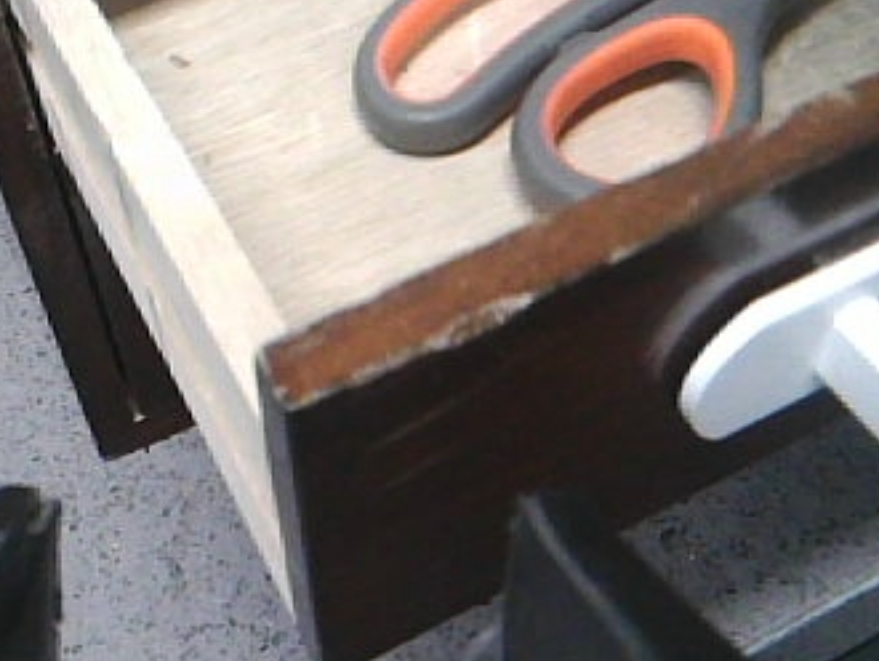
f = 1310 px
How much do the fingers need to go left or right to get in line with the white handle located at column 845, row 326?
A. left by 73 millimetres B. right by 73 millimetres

B

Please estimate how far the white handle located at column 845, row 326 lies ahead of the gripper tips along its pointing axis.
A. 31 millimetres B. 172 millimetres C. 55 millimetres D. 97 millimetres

C

